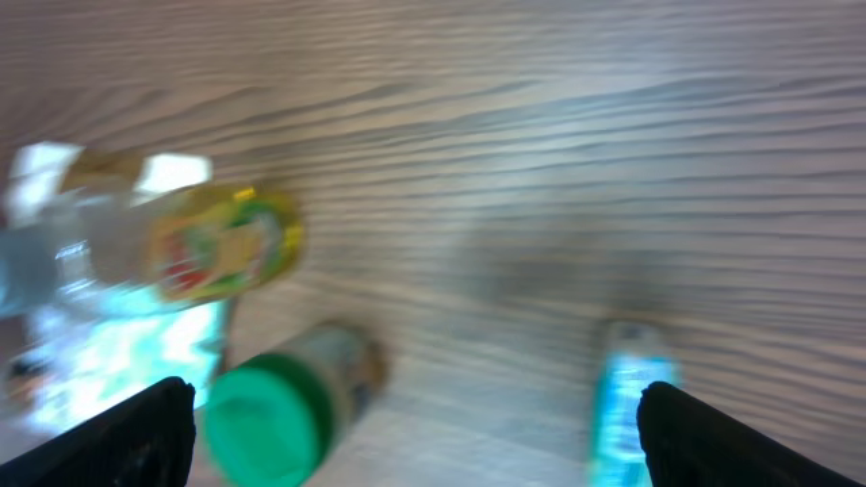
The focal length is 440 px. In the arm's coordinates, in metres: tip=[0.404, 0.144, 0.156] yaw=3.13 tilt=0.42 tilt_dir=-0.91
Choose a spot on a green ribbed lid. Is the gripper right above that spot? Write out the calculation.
Green ribbed lid: at (268, 410)
Spot straight below the gripper: (505, 275)
Error right in the picture ≈ -0.100 m
Error up in the picture ≈ -0.057 m
Picture right, in the arm's axes = (cos(yaw), sin(yaw)) = (cos(3.13), sin(3.13)) = (-1.000, 0.012)
Picture up, in the arm's axes = (-sin(yaw), cos(yaw)) = (-0.012, -1.000)
Move = error right × picture right + error up × picture up = -0.100 × (-1.000, 0.012) + (-0.057) × (-0.012, -1.000) = (0.101, 0.056) m
Goal = tip + move = (0.404, 0.144) + (0.101, 0.056) = (0.505, 0.200) m
Length of the move = √(0.101² + 0.056²) = 0.115 m
Lined up (within 0.02 m)? 0.115 ≥ 0.02, so no
